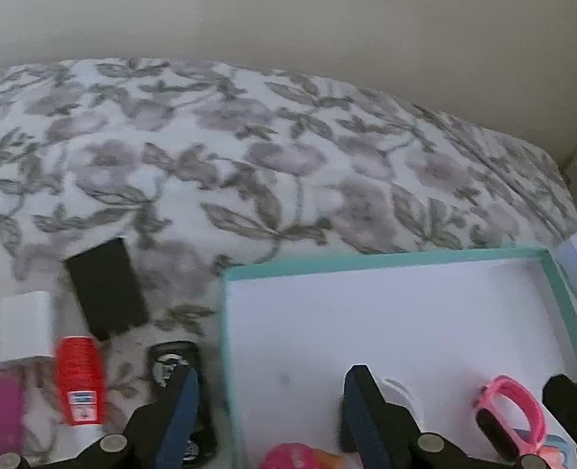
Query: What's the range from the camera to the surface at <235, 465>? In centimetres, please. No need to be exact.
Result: 17 centimetres.
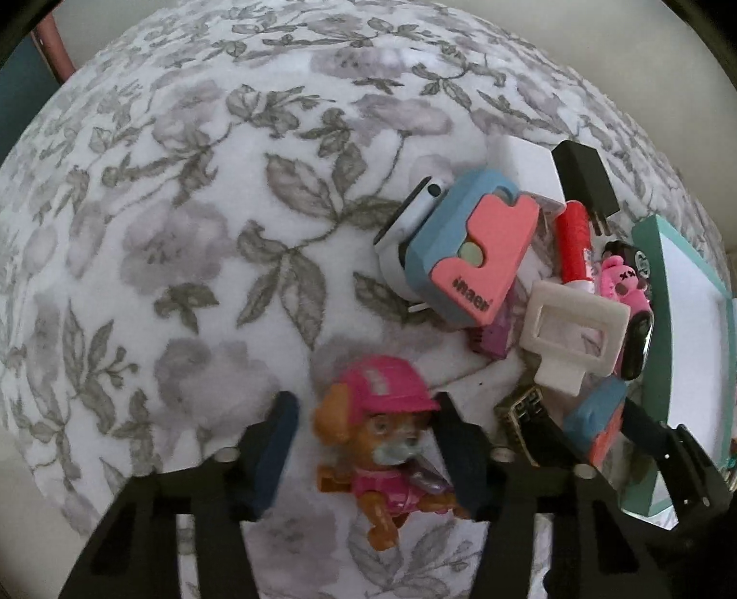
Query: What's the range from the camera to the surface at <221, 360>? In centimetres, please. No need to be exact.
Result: 12 centimetres.
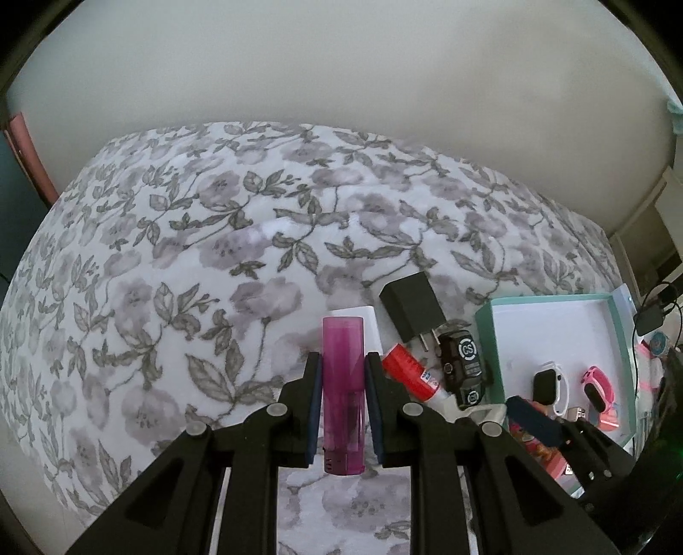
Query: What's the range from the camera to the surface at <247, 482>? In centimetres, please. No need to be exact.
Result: 5 centimetres.
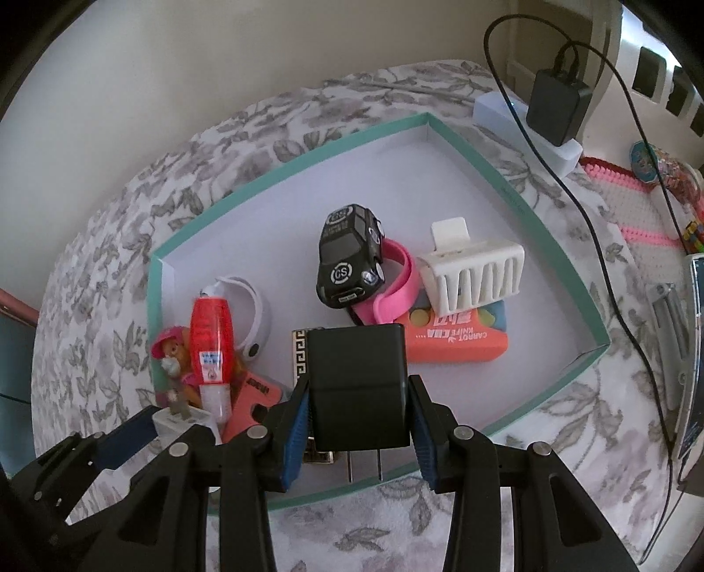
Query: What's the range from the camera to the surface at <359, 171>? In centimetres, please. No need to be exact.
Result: 21 centimetres.
